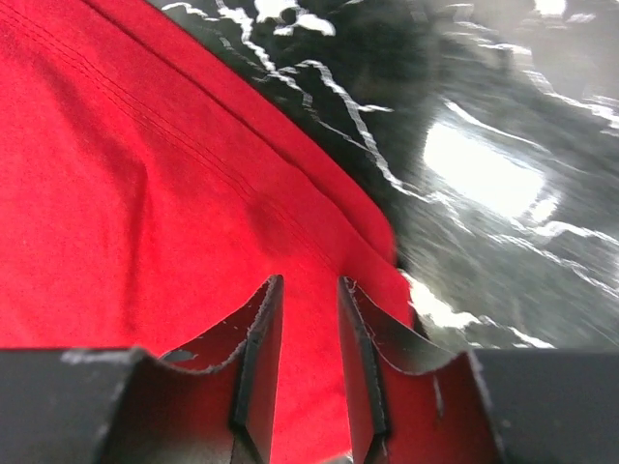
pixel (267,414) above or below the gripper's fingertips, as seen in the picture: below
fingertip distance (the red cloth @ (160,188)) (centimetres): 7.3
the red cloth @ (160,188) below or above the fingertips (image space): above
